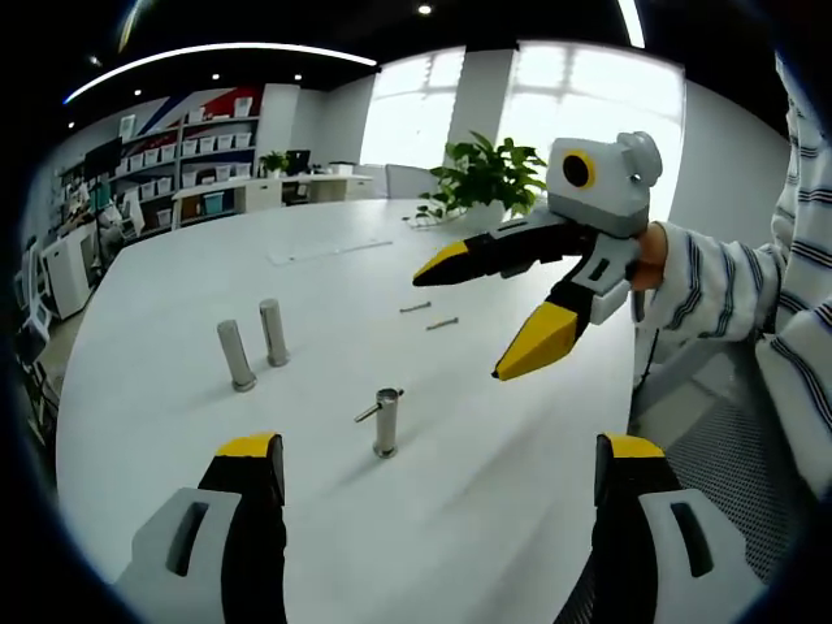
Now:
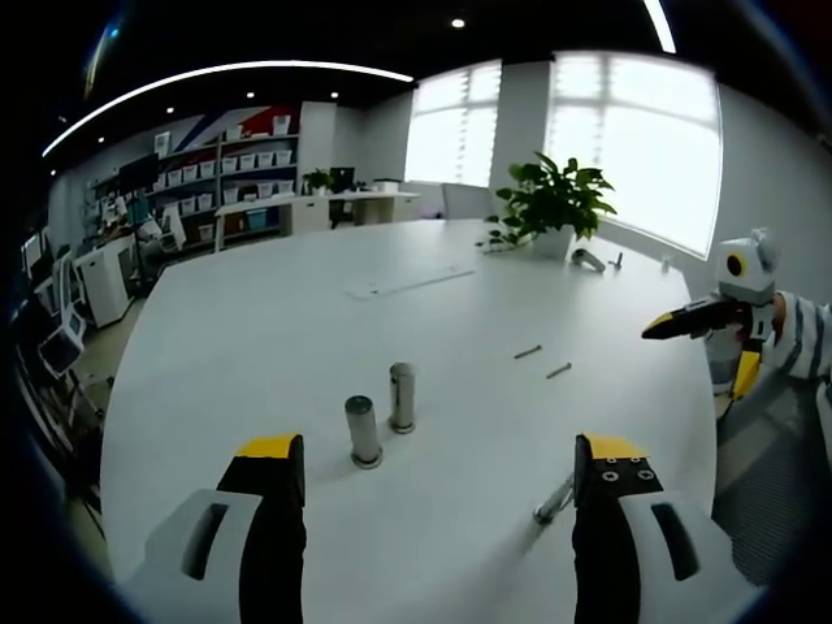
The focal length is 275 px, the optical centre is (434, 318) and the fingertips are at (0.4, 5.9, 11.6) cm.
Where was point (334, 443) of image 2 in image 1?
[222, 374]
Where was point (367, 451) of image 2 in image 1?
[239, 373]
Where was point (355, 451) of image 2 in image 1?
[233, 377]
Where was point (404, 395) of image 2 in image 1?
[272, 327]
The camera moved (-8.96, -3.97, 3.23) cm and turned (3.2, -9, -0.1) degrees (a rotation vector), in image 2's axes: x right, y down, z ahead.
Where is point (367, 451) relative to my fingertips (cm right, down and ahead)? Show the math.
Same point in image 1: (239, 373)
Lens distortion: too large to triangulate
Estimated depth ≈ 18.4 cm
Right of the camera ≈ -5.1 cm
Down from the camera ≈ 10.0 cm
Offset = (right, down, depth) - fingertips = (-5.1, 10.0, 18.4) - (0.4, 5.9, 11.6) = (-5.5, 4.1, 6.8) cm
Between the fingers? no
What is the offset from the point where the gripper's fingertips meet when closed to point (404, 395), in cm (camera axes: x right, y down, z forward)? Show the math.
Same point in image 1: (272, 327)
Lens distortion: too large to triangulate
Estimated depth ≈ 20.8 cm
Right of the camera ≈ -2.3 cm
Down from the camera ≈ 6.1 cm
Offset = (right, down, depth) - fingertips = (-2.3, 6.1, 20.8) - (0.4, 5.9, 11.6) = (-2.7, 0.2, 9.2) cm
Between the fingers? no
